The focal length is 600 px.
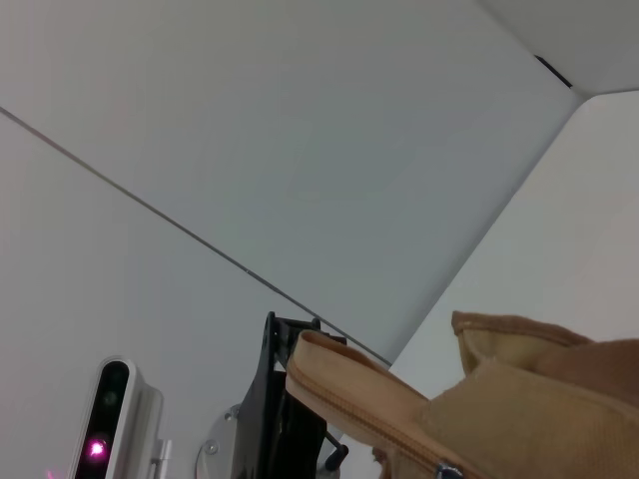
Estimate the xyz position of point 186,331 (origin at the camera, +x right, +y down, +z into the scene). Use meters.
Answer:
(-0.157, 0.102, 0.679)

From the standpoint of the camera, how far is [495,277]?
64.9 cm

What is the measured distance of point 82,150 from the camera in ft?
2.031

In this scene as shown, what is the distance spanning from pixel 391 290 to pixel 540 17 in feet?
1.111

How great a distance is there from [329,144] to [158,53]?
7.88 inches

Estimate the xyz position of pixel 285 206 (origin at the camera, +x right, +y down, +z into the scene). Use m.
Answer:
(-0.046, -0.039, 0.675)

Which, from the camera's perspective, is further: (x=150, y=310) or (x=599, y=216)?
(x=150, y=310)

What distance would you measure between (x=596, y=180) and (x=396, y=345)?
29.5 centimetres

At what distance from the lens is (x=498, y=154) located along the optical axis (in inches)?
28.21

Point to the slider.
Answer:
[445, 469]

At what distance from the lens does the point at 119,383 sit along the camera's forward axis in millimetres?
329

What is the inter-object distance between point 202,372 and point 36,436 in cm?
18.7

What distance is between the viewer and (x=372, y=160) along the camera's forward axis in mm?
685

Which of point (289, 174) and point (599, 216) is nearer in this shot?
point (599, 216)

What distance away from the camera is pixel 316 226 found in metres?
0.688

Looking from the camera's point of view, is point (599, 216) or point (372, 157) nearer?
point (599, 216)

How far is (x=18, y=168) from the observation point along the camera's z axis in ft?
1.999

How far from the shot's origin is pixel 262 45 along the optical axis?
636mm
